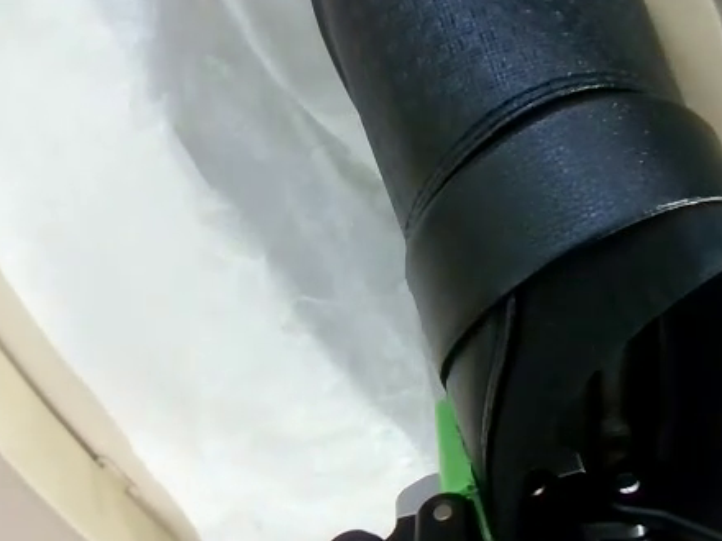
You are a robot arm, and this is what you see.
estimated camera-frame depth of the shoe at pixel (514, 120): 9.7 centimetres
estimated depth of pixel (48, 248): 24.0 centimetres
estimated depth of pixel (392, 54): 11.3 centimetres
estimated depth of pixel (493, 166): 9.8 centimetres
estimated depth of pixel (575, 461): 11.2 centimetres
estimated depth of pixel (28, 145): 21.1 centimetres
